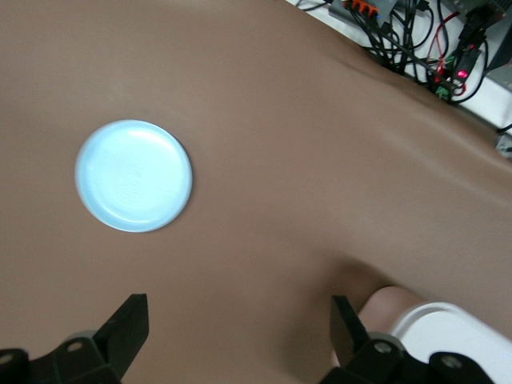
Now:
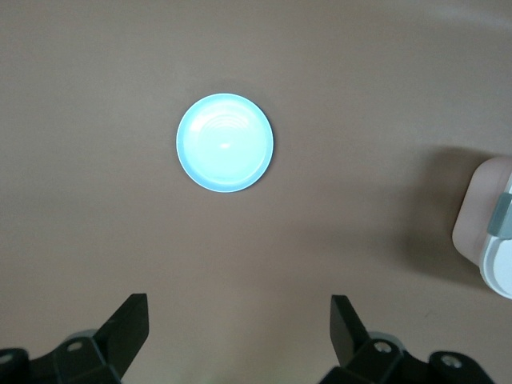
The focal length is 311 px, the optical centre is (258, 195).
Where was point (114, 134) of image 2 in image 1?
[11, 116]
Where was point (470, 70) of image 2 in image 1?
[398, 196]
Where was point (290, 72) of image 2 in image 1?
[232, 130]
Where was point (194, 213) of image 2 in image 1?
[73, 237]
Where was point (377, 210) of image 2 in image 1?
[271, 299]
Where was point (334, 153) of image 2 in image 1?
[248, 227]
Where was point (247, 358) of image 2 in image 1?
out of view
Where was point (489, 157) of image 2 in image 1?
[390, 284]
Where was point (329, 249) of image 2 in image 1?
[209, 324]
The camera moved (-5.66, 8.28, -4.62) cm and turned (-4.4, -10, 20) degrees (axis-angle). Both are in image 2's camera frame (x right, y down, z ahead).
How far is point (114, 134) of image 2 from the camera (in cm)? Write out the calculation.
Match in image 1: (11, 116)
Lens distortion: small
Corrected for the turn = (11, 116) rotated by (4.4, 10, -20) degrees = (72, 173)
Parallax in x = 72 − 114 = -42 px
Pixels from centre = 72 − 258 = -186 px
Depth = (focal length × move right − pixels from centre × move ahead) ÷ parallax = (311 × (-5.66) − (-186) × (-4.62)) ÷ (-42) = (-1760.26 − 859.32) ÷ (-42) = -2619.58 ÷ (-42) = 62.4 cm
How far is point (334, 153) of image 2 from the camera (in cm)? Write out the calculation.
Match in image 1: (248, 227)
Lens distortion: small
Corrected for the turn = (248, 227) rotated by (4.4, 10, -20) degrees = (309, 196)
Parallax in y = 196 − 153 = 43 px
Pixels from centre = 196 − 195 = 1 px
Depth = (focal length × move down − pixels from centre × move ahead) ÷ parallax = (311 × 8.28 − 1 × (-4.62)) ÷ 43 = (2575.08 − (-4.62)) ÷ 43 = 2579.7 ÷ 43 = 60.0 cm
